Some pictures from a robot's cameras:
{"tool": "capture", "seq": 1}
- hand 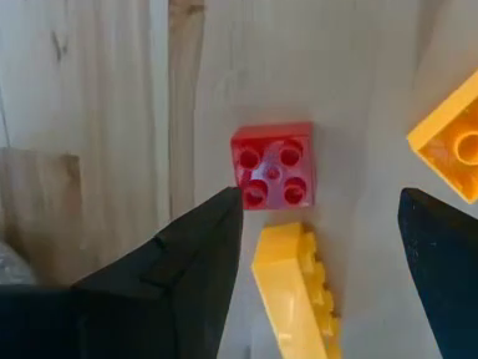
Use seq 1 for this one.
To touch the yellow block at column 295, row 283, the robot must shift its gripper 0.3 inches to the left, 2.2 inches down and 1.5 inches forward.
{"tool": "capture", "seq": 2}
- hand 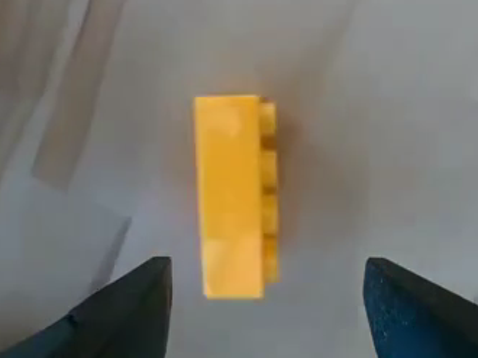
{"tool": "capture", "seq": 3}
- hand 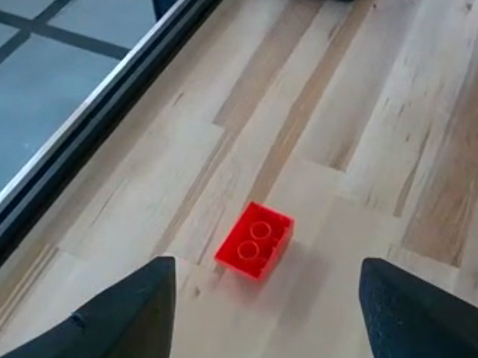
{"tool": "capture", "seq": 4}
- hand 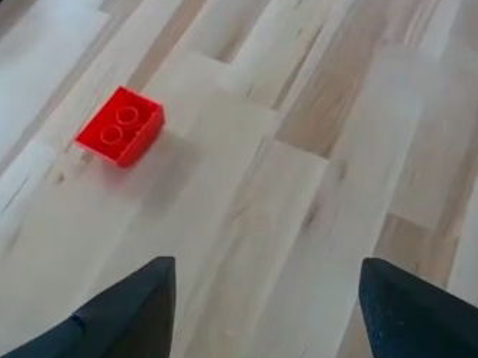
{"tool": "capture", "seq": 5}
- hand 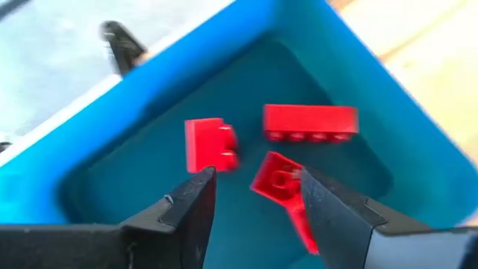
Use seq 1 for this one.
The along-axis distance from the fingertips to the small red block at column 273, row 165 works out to 2.1 inches.
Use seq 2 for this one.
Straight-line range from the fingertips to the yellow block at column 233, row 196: 1.8 inches.
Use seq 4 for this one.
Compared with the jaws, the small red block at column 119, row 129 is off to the left.
